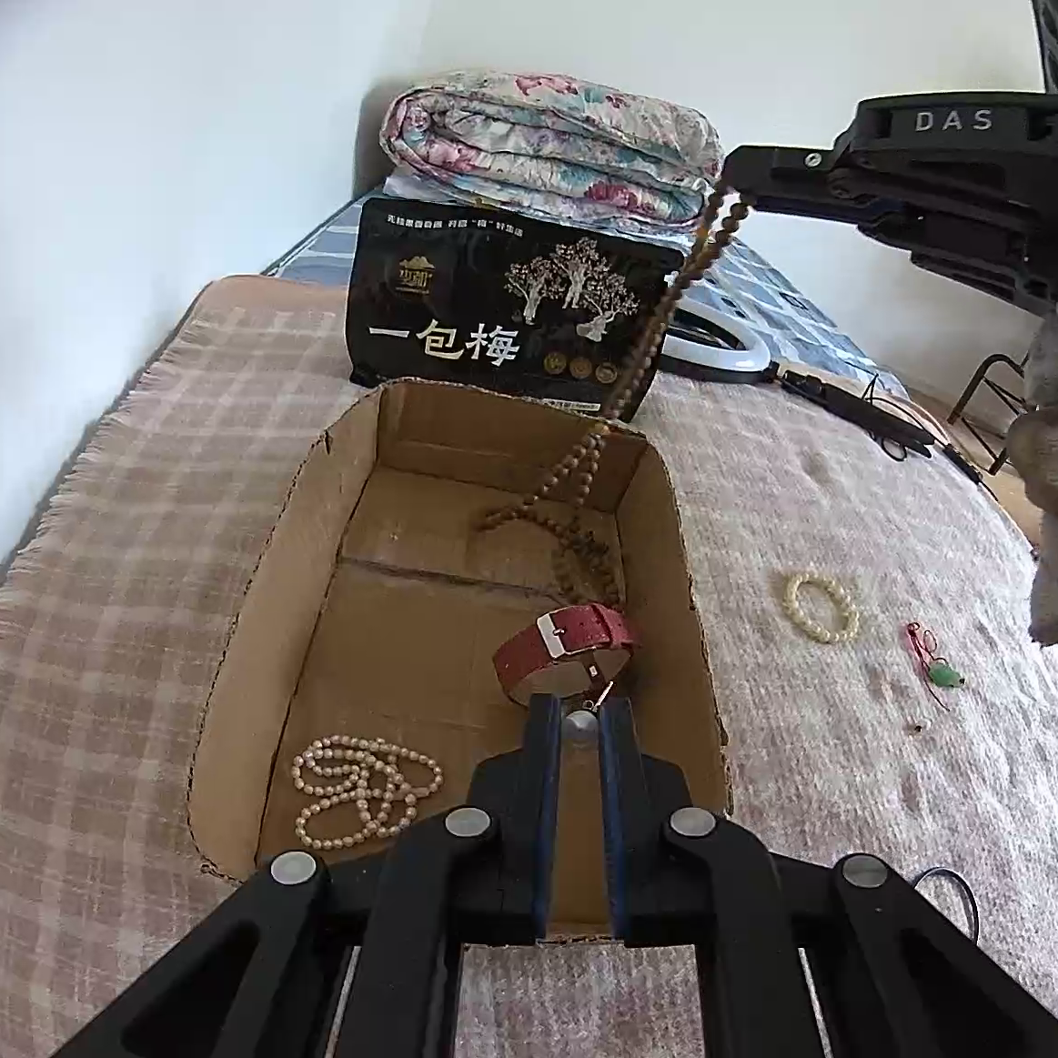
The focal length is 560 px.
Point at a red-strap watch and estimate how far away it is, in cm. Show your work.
Location: (570, 650)
Opposite edges: (494, 662), (636, 642)
Span in the image = sqrt((636 - 494)^2 + (662 - 642)^2) = 143 px
Actual span: about 5.7 cm
Distance = focal length * actual span / span in the image = 560 * 5.7 / 143 = 22.3 cm
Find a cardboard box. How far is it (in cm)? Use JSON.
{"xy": [373, 618], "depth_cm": 25.7}
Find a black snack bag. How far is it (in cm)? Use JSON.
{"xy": [505, 302], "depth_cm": 37.1}
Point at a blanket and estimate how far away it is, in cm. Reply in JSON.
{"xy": [545, 146], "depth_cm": 88.7}
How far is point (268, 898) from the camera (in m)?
0.055
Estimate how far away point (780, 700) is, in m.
0.291
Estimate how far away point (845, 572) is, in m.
0.386
